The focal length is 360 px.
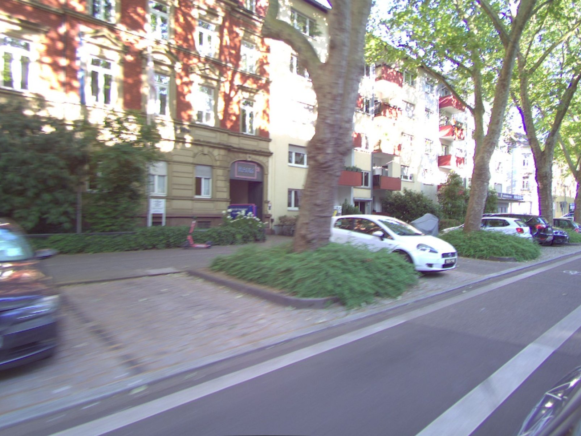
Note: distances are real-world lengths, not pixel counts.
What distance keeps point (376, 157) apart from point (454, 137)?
12310mm

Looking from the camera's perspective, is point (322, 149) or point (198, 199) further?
point (198, 199)

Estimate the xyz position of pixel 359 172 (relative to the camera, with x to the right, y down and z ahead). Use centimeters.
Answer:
(493, -312, 2628)

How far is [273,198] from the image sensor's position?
71.2 feet

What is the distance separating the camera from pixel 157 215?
16335 millimetres

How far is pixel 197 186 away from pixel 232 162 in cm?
307

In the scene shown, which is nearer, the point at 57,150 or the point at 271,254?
the point at 271,254

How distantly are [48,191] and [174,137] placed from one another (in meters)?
6.77

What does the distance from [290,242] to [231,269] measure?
1.72 meters

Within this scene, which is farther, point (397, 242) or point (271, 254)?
point (397, 242)

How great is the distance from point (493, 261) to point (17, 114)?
1575cm

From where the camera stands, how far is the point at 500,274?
9977 mm

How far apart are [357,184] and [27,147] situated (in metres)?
21.6

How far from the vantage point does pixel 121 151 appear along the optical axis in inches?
433

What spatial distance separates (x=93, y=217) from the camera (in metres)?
12.0

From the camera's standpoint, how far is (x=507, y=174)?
50501 mm

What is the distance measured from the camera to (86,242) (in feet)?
36.9

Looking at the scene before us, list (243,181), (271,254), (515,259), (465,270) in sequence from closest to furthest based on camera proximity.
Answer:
1. (271,254)
2. (465,270)
3. (515,259)
4. (243,181)

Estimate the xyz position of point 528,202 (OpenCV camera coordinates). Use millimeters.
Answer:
(38471, -2380, 61042)

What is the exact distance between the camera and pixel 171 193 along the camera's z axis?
16869 millimetres

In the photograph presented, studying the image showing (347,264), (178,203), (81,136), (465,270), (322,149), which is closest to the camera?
(347,264)

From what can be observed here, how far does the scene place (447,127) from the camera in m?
36.2

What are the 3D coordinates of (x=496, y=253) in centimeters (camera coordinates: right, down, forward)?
(715, 120, 1308)
